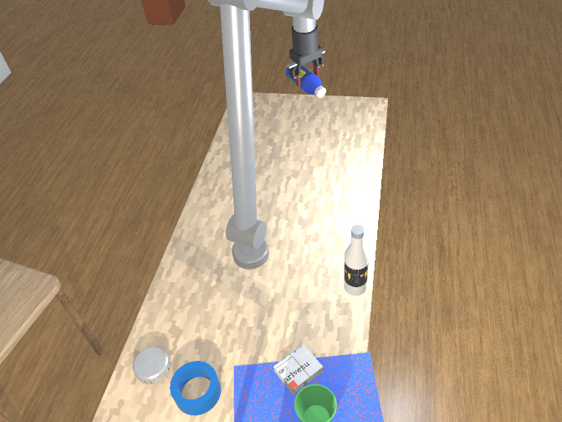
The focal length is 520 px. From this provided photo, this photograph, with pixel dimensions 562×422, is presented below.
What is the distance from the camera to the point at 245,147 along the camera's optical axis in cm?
120.9

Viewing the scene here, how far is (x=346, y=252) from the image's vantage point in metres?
1.26

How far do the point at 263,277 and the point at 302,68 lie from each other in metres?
0.61

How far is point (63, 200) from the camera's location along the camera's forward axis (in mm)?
2616

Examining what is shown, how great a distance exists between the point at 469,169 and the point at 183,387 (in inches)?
73.13

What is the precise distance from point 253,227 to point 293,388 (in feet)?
1.36

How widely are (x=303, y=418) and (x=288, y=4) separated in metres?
0.94

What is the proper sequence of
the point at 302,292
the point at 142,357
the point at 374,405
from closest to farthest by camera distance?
the point at 374,405 < the point at 142,357 < the point at 302,292

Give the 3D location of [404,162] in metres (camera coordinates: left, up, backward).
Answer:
(-0.624, 0.243, -2.603)

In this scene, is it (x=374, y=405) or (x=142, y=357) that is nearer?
(x=374, y=405)

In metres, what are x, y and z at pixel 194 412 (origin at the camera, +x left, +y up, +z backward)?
(0.194, -0.452, -1.158)

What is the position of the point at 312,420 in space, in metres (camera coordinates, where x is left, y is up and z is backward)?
(-0.069, -0.462, -1.136)

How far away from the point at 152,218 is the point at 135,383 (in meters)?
1.32

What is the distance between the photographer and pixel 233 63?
108.5 centimetres

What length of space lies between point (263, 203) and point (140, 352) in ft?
1.94

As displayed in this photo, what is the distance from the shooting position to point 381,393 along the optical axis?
180.6 cm

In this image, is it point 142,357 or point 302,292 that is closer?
point 142,357

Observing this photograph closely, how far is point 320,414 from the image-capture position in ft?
3.75

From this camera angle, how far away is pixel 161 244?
2.36m

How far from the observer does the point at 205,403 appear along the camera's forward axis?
114.5cm

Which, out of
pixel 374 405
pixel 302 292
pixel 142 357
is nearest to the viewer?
pixel 374 405

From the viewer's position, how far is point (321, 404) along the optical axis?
1153mm
